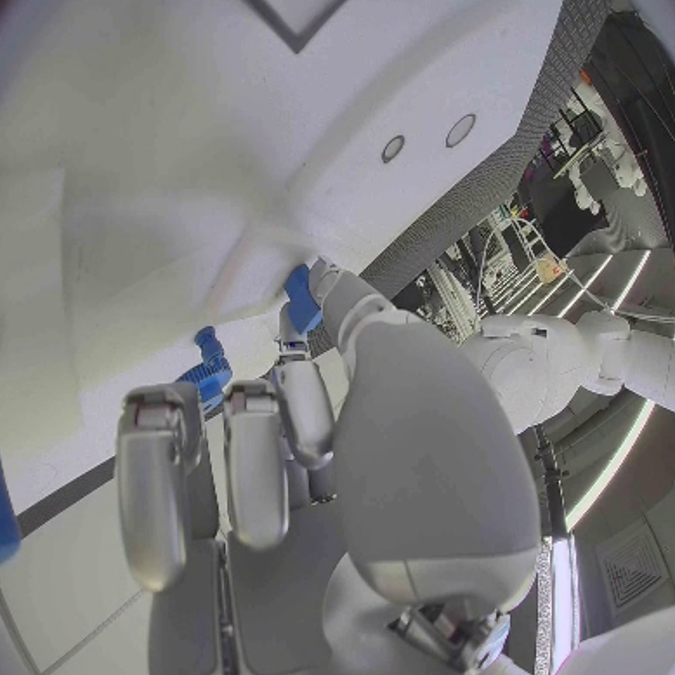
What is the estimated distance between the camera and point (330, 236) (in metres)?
0.14

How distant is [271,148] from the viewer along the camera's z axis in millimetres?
67

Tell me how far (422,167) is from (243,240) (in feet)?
0.35

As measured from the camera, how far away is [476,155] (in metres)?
0.14

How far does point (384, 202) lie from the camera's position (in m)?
0.14

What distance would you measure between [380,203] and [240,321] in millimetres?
112

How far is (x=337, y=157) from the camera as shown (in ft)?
0.28

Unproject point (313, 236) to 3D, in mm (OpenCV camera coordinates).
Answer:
(-14, -45, 127)

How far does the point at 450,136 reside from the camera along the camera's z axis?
105 mm

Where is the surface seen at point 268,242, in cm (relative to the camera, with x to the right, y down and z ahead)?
(-3.3, -3.7, 10.7)

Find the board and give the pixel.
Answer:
[148,155]

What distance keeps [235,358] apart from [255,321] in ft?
0.17

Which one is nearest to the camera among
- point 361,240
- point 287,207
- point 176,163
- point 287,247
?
point 176,163

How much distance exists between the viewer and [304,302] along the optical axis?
0.13m

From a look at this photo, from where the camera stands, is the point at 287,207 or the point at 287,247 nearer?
the point at 287,207

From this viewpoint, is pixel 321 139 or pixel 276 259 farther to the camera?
pixel 276 259

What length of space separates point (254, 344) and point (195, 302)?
0.369ft

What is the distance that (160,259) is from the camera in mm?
69
